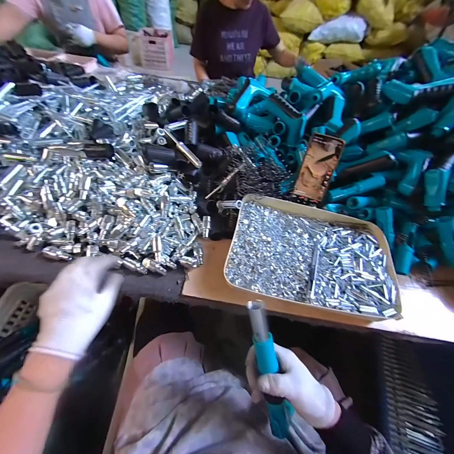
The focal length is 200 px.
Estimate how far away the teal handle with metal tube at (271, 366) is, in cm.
31.4
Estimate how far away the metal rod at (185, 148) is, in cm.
49.4
